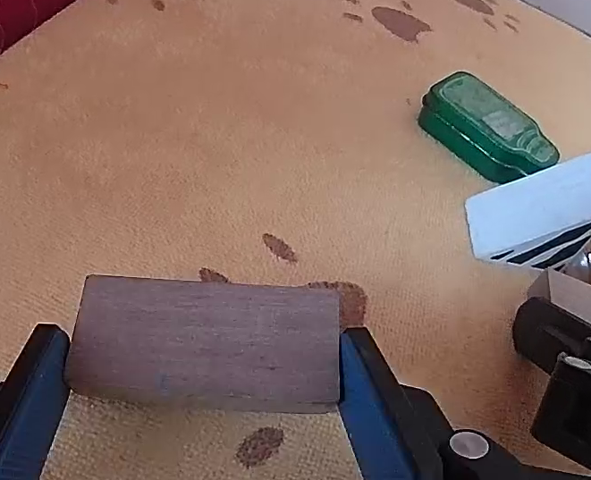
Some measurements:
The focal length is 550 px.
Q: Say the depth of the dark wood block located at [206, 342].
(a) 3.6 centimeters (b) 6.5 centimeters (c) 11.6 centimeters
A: (c)
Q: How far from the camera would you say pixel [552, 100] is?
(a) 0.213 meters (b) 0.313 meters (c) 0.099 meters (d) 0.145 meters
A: (b)
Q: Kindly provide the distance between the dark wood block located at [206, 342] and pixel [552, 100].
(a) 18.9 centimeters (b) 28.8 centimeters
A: (b)
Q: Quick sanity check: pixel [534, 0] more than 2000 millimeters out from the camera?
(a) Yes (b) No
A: (b)
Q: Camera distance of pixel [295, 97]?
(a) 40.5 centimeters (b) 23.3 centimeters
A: (b)
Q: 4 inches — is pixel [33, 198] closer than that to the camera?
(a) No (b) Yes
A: (a)
